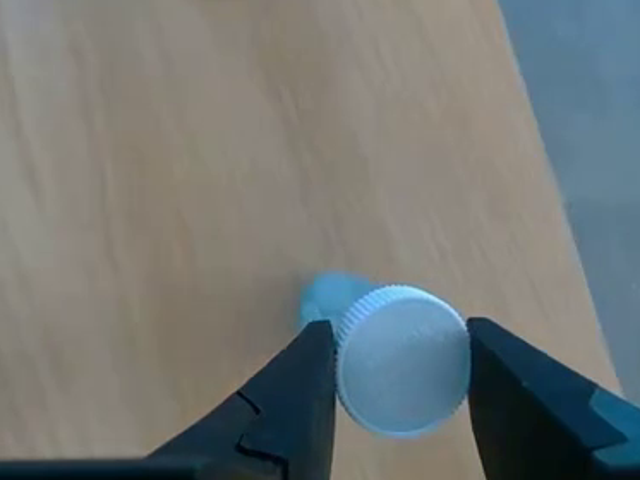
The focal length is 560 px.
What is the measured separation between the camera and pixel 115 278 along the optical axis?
0.480ft

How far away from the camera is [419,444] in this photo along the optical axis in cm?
16.4

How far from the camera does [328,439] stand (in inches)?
3.57

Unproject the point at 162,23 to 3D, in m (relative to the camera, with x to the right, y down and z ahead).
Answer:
(-0.041, -0.057, 0.149)

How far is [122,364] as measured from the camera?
14.6 centimetres

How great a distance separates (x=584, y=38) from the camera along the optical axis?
1282 mm

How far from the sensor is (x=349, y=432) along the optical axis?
15.9 centimetres

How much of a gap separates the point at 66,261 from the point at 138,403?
41mm

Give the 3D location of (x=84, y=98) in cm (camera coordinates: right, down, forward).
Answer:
(-5.9, -3.6, 14.5)

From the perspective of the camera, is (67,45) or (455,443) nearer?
(67,45)

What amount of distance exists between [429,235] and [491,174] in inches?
1.12

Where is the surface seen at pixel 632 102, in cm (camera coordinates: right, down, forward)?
(76.0, -33.6, 130.6)

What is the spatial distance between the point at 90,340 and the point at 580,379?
11.8cm

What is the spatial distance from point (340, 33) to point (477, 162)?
56mm

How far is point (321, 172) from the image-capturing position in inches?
6.23

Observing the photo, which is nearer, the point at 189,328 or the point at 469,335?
the point at 469,335

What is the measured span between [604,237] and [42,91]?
135.0cm

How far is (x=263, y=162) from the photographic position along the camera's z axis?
0.155 m

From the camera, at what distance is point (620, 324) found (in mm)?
1269

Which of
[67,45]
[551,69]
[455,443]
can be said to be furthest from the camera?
[551,69]

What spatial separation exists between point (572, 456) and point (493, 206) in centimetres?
11.8

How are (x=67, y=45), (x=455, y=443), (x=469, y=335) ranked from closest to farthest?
(x=469, y=335)
(x=67, y=45)
(x=455, y=443)

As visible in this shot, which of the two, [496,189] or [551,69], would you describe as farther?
[551,69]
